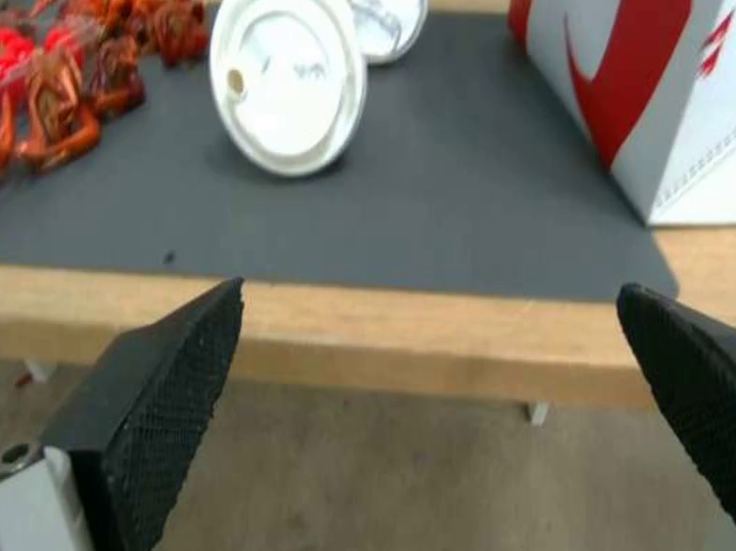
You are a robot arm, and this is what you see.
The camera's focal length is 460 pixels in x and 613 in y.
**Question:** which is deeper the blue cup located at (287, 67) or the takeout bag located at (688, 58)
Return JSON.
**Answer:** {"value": "blue cup"}

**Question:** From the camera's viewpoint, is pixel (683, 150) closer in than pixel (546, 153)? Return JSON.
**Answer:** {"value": true}

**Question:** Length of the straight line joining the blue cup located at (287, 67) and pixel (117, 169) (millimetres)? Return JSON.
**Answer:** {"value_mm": 128}

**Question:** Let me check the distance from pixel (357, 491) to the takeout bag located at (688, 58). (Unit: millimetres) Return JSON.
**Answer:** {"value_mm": 937}

